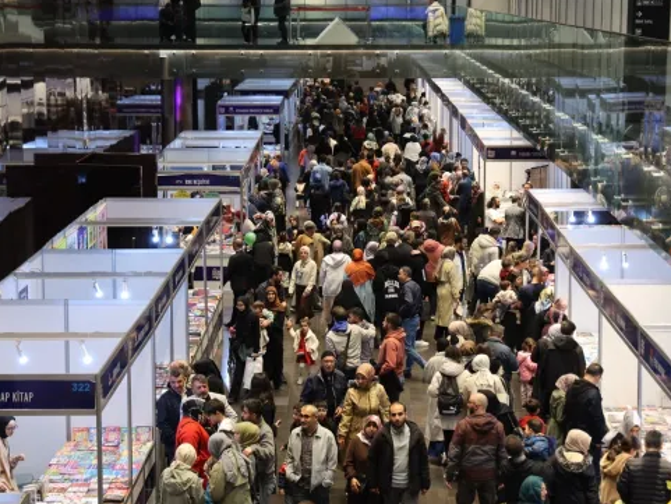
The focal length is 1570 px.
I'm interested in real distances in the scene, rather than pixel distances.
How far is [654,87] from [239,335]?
15.6 ft

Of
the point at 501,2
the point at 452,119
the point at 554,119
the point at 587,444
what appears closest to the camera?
the point at 587,444

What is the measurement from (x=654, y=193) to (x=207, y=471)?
516cm

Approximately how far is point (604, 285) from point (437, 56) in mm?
22121

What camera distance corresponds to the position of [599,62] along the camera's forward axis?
1776 cm

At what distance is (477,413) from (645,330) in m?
1.39

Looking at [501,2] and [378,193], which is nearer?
[378,193]

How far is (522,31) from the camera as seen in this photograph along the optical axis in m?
26.6

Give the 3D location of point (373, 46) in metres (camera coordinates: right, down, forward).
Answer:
(0.83, -4.49, 34.37)

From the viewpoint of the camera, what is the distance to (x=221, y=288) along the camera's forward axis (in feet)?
62.1

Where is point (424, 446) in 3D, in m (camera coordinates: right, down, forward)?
(0.66, 1.43, 11.57)

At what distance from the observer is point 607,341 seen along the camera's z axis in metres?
14.2

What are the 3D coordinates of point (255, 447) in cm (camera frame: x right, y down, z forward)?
(-59, 144, 1159)

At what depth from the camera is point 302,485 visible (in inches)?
457

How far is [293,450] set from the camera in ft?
37.7

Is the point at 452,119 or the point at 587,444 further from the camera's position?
the point at 452,119

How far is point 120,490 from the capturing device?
37.5ft

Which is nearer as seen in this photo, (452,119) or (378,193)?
(378,193)

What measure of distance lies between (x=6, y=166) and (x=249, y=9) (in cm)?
1300

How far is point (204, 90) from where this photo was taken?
1731 inches

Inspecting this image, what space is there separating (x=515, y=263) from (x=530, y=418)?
655 cm

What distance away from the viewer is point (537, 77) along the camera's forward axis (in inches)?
924

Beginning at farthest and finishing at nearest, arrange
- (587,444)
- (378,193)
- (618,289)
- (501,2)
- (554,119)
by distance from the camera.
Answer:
(501,2) → (378,193) → (554,119) → (618,289) → (587,444)
